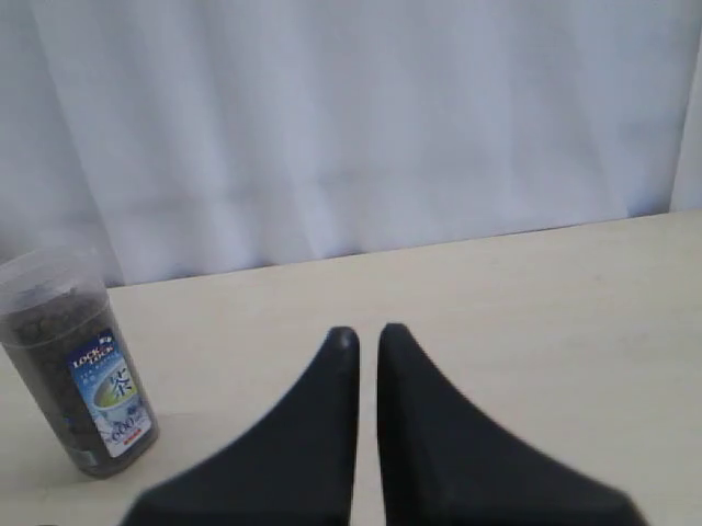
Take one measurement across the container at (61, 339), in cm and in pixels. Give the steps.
True size ≈ 18.2 cm
Edge pixels: (29, 254), (113, 473)
Size in pixels = √((113 - 29)² + (473 - 254)²) = 235 px
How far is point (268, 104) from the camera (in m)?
0.642
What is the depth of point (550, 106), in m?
0.621
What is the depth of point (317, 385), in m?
0.087
